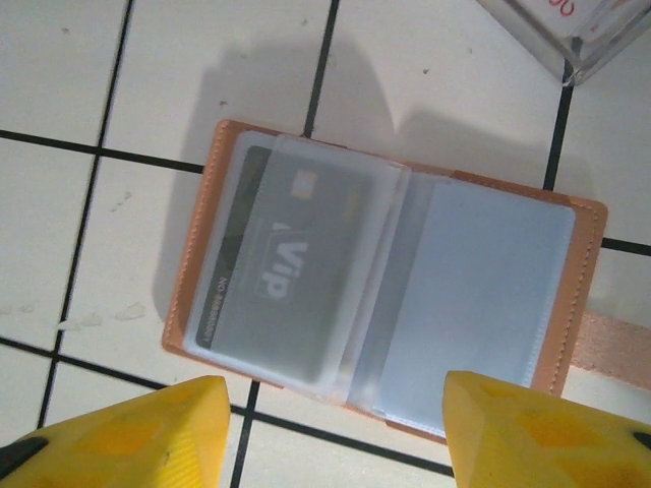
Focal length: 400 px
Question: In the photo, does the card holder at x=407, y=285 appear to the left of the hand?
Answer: no

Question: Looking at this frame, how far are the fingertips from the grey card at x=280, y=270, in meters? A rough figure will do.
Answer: about 0.08 meters

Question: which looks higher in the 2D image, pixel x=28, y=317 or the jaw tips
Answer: pixel x=28, y=317

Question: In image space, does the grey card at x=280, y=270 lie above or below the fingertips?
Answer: above

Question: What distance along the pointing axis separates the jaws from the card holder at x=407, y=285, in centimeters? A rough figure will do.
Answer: about 7 centimeters

